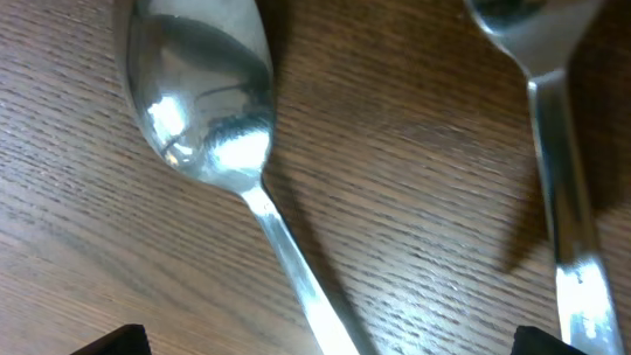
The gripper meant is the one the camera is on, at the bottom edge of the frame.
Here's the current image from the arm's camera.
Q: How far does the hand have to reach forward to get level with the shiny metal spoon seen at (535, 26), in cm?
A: 1.2 centimetres
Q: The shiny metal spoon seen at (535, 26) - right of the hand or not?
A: yes
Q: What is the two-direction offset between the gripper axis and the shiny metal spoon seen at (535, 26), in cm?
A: 4.2 centimetres to the right, 7.2 centimetres up
